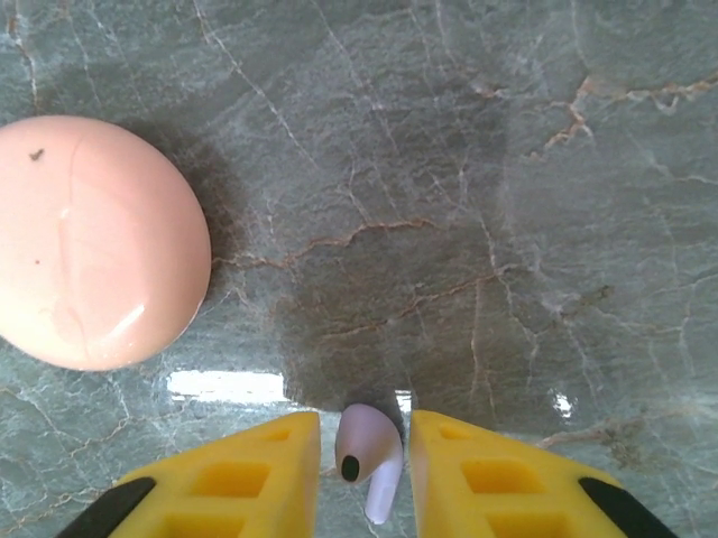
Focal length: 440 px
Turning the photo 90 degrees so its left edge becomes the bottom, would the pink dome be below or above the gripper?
below
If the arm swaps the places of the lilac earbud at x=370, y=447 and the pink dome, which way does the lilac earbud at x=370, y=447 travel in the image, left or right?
left
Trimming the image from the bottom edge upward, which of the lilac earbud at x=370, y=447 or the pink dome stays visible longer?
the pink dome
